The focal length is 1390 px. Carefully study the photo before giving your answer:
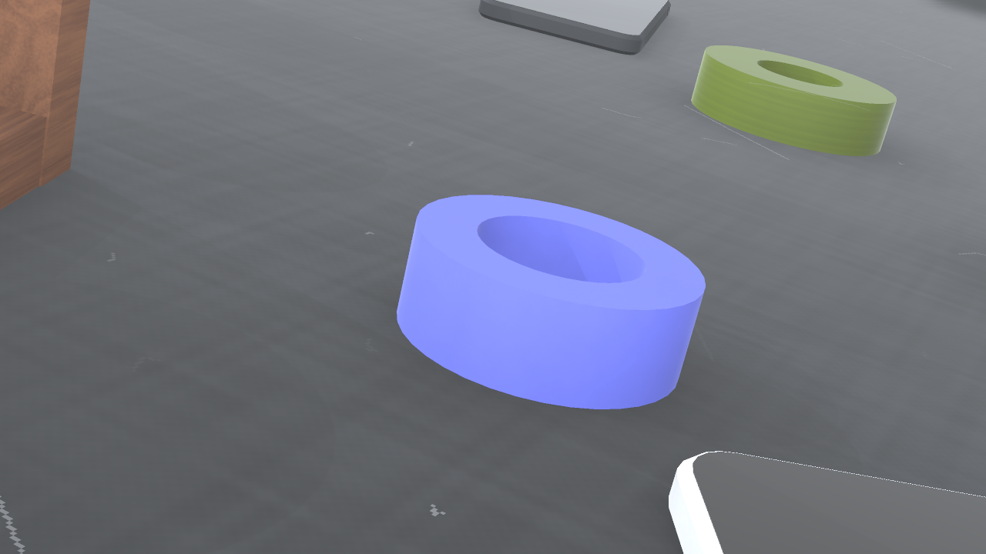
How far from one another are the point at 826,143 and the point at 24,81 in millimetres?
287

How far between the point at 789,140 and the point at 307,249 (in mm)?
241

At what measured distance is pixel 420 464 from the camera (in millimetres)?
208

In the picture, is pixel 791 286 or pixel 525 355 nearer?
pixel 525 355

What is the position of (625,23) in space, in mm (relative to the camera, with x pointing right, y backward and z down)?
(56, -591, -108)

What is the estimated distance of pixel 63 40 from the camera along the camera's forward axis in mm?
274

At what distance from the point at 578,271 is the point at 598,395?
41 mm

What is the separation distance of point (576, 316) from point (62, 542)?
9.5 cm

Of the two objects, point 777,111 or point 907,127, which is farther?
point 907,127

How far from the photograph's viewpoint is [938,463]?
25.1cm

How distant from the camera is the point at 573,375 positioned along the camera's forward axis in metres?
0.237

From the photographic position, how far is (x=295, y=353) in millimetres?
235

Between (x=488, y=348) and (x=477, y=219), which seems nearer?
(x=488, y=348)

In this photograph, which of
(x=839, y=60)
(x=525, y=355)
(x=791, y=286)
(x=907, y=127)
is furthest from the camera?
(x=839, y=60)

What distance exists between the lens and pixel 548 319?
23.3 cm

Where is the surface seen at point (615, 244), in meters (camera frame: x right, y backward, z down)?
(0.024, -0.269, -0.006)

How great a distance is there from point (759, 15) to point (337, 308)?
1.860ft

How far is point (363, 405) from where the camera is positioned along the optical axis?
222mm

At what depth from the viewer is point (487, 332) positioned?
0.236 m

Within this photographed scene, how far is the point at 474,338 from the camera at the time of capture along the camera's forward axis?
238 mm

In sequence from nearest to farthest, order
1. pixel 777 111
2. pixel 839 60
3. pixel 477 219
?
pixel 477 219 → pixel 777 111 → pixel 839 60

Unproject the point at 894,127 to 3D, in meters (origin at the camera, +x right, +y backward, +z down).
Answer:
(0.158, -0.549, -0.059)

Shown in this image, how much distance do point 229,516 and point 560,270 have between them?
0.109 metres
